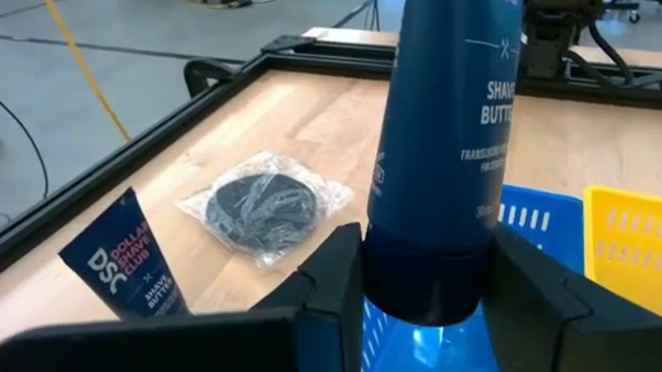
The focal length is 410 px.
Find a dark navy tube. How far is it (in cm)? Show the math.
Position in the image: (449, 107)
Endpoints: (385, 113), (507, 131)
Apparent size = √((507 − 385)² + (131 − 113)²) = 123 px
Physical size ≈ 2.5 cm
Depth = focal length × physical size ÷ apparent size = 410 × 2.5 ÷ 123 = 8.3 cm
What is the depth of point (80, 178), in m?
0.363
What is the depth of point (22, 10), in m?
4.108
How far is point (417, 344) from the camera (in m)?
0.243
